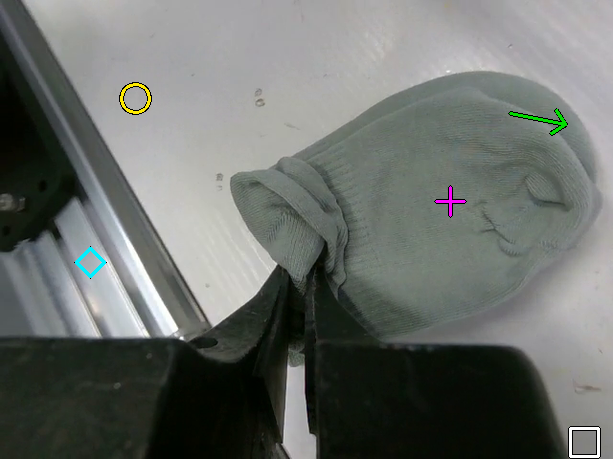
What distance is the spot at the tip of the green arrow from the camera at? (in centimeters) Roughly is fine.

Approx. 12 cm

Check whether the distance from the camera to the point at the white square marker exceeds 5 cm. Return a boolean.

True

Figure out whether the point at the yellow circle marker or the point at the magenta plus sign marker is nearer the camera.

The point at the magenta plus sign marker

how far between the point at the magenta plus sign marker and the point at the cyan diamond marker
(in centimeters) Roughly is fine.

Approx. 19 cm

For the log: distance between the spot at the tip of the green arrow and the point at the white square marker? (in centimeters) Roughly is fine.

Approx. 10 cm

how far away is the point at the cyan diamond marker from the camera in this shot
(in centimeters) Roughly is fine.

Approx. 20 cm

